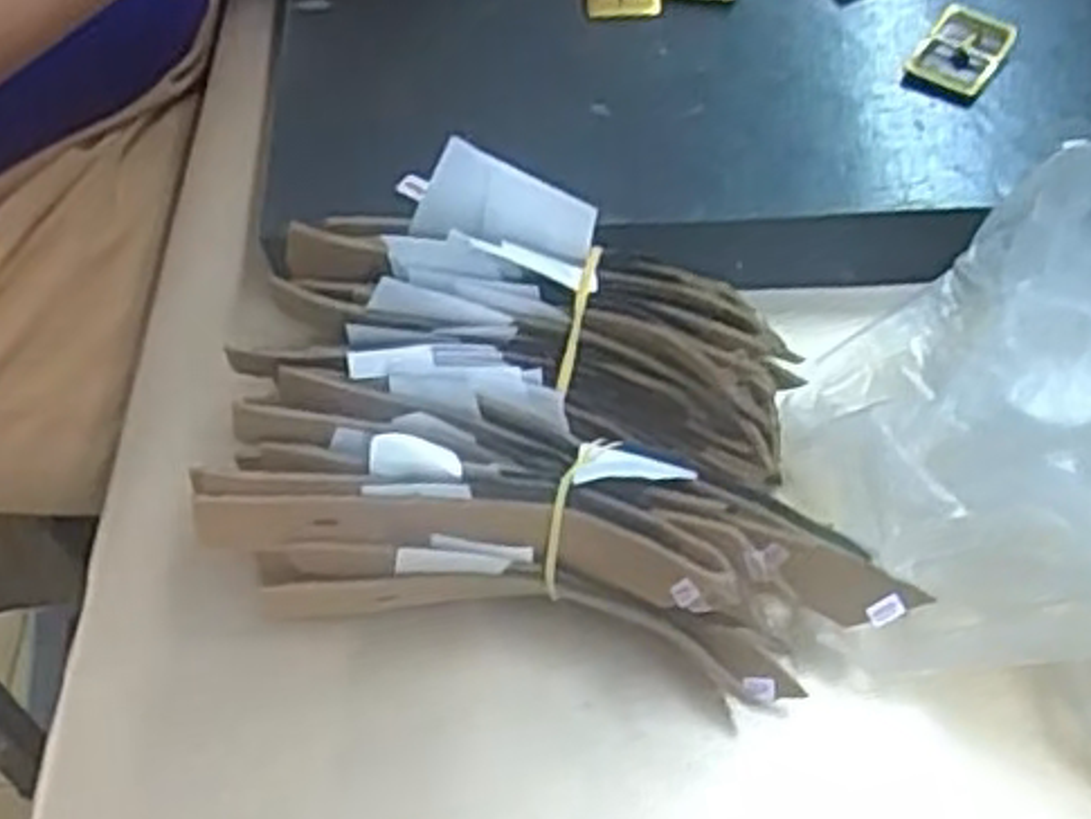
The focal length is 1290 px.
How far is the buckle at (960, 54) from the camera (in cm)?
38.9
